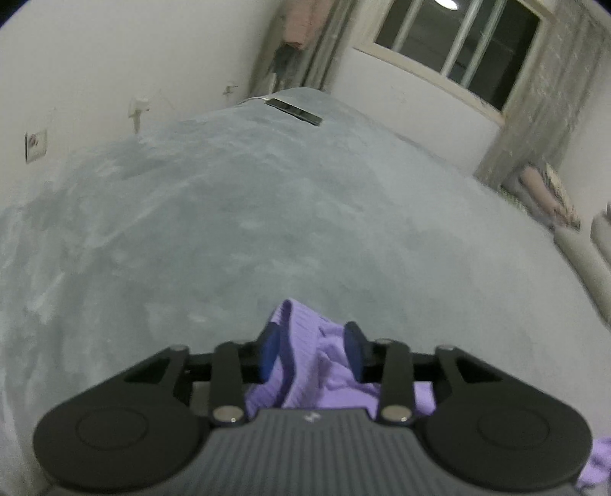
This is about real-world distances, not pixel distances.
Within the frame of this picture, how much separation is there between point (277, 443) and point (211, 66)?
5.961 feet

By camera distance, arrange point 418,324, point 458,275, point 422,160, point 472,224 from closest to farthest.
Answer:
point 418,324 < point 458,275 < point 472,224 < point 422,160

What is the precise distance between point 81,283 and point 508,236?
0.85 metres

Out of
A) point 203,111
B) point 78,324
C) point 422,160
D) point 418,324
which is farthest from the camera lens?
point 203,111

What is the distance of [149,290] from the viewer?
16.4cm

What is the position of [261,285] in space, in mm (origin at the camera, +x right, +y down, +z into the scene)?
(-39, 18, 211)

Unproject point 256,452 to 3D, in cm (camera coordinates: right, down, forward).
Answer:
(-1.1, 3.8, 4.7)

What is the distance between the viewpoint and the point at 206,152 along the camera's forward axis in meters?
0.34

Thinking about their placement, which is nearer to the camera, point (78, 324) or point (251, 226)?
point (78, 324)

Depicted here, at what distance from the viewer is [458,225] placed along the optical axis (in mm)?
510

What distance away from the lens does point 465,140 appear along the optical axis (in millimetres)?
2021

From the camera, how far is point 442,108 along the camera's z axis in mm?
1920

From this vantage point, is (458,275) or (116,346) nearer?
(116,346)

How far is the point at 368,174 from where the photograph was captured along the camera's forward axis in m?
0.52

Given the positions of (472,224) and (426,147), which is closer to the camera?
(472,224)

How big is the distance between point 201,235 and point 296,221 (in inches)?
4.23

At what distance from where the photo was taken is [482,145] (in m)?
2.00

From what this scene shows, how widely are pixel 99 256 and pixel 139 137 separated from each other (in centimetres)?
22.9

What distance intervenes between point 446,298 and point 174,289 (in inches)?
10.94

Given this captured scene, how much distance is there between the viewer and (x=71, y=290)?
0.434ft

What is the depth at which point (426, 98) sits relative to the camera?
1.91 m

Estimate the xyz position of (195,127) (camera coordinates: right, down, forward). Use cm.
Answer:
(-18.6, -21.4, 38.9)

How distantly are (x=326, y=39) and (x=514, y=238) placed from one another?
1.92 metres
